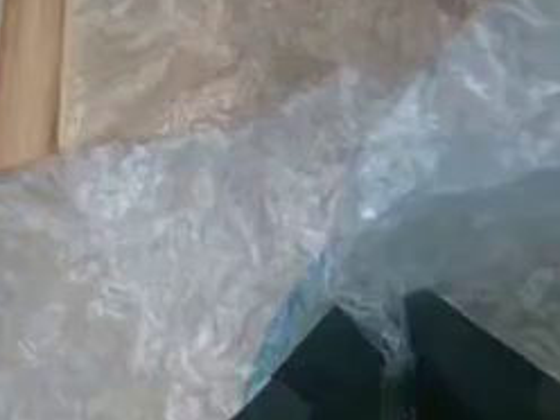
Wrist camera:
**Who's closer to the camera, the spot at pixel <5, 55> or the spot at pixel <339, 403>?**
the spot at pixel <339, 403>

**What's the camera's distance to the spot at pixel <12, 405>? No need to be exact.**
237 mm

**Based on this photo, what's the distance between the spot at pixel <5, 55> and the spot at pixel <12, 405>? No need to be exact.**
221 mm

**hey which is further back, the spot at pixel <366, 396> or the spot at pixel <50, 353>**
the spot at pixel <50, 353>

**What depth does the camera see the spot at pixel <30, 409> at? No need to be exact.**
233 mm

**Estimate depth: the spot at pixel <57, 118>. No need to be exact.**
352 mm

